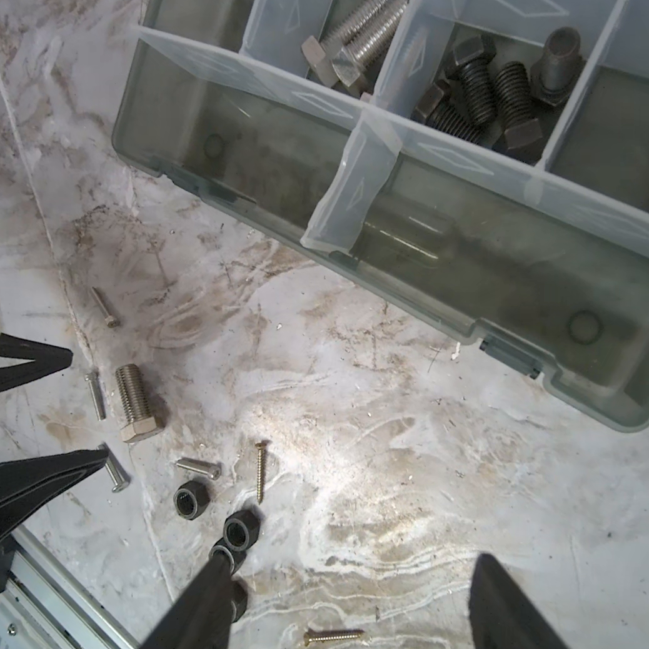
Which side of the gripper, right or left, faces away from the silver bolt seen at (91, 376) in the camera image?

right

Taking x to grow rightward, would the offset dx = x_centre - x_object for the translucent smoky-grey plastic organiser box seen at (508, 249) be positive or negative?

negative

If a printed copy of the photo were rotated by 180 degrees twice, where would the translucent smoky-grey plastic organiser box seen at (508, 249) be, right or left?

right

